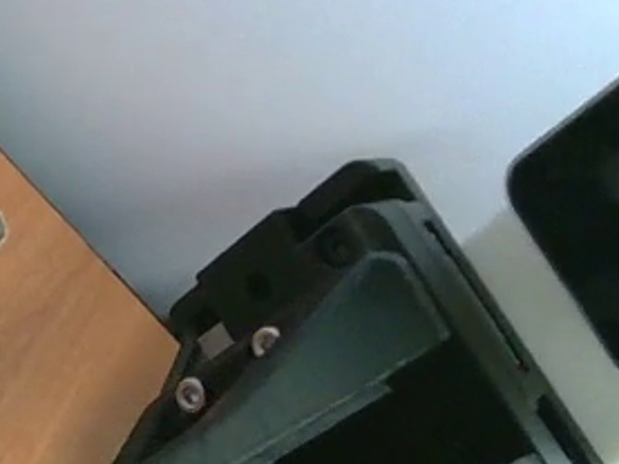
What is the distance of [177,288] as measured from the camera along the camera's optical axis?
783mm

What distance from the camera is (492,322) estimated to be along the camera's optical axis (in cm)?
16.9

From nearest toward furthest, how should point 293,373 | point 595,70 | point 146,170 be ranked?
point 293,373
point 595,70
point 146,170

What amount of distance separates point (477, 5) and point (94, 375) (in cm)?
38.7

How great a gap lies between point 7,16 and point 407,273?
24.95 inches

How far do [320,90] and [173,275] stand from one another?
208 mm

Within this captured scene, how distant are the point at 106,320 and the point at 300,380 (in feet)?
1.808

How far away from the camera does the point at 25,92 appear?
723mm

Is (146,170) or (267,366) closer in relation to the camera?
(267,366)

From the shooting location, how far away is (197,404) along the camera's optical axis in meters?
0.163

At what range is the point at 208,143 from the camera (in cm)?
73.4

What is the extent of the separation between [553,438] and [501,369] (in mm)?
15

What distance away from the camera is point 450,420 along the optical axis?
0.520 ft

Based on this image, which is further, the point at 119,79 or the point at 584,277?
the point at 119,79

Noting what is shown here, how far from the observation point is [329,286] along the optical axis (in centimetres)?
15.2

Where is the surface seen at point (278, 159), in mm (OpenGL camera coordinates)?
(-28, 59, -735)

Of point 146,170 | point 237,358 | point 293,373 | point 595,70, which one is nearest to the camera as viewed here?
point 293,373

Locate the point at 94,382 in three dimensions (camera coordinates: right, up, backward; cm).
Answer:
(-15.1, -10.7, -60.1)

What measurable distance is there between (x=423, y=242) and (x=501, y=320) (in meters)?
0.022

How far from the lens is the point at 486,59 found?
0.696m

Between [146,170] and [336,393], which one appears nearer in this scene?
[336,393]

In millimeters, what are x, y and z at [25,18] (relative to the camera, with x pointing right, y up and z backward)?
(-231, 175, -702)

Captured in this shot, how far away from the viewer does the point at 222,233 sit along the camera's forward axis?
0.762m
